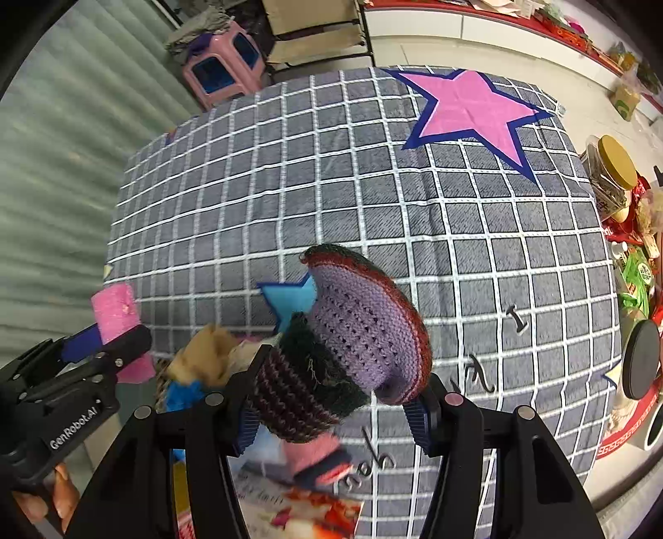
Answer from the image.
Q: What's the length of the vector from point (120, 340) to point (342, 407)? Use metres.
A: Approx. 0.132 metres
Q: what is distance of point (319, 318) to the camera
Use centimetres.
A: Approx. 8.5 centimetres
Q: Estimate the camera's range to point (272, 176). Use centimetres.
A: Approx. 27.7 centimetres
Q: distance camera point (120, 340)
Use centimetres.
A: Approx. 10.8 centimetres
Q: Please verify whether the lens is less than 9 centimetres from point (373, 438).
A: No
